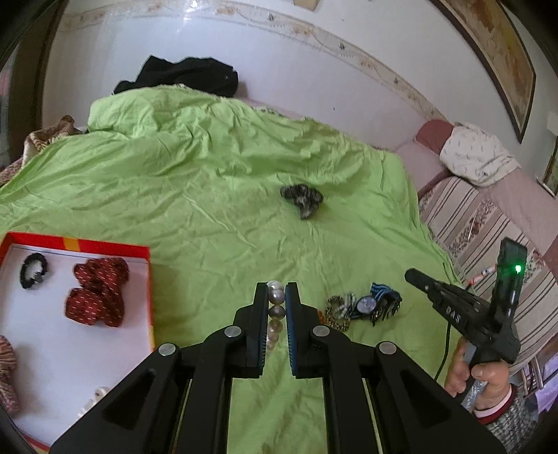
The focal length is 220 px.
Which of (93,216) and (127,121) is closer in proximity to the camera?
(93,216)

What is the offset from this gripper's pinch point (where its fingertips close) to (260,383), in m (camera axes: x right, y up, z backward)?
(-0.018, -0.131, -0.064)

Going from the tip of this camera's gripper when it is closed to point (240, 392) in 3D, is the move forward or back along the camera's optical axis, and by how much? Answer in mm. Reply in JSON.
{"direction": "forward", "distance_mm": 48}

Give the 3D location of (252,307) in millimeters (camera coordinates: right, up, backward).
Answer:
(-12, -35, -97)

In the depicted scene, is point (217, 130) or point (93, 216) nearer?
point (93, 216)

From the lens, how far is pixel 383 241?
1.781ft

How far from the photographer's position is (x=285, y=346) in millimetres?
246

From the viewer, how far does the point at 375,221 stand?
0.577 m

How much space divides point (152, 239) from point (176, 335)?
156mm

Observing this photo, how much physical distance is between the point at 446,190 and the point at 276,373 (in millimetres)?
843

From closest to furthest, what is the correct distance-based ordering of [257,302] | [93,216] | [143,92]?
[257,302], [93,216], [143,92]

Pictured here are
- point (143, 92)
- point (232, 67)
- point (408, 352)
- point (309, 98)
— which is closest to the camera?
point (408, 352)

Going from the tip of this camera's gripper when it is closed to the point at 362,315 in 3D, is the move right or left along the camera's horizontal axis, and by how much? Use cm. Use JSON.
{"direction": "right", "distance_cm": 14.4}

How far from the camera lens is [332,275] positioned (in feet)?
1.253

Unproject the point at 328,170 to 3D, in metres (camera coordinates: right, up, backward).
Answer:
(0.146, 0.182, -0.585)

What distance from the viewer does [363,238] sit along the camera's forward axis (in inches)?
20.63

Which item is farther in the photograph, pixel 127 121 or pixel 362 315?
pixel 127 121

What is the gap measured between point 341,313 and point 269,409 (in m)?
0.193

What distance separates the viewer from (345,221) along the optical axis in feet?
1.827

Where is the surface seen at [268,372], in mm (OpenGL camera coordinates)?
(-11, -159, -210)

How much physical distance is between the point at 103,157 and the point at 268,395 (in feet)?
1.714

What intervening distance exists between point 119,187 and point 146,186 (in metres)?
0.061

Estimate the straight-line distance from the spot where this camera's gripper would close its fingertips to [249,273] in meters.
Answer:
0.190

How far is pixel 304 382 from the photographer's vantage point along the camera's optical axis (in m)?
0.210

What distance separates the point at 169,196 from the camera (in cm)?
37.9

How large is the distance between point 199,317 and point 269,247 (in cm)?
18.1

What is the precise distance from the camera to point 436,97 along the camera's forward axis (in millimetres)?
714
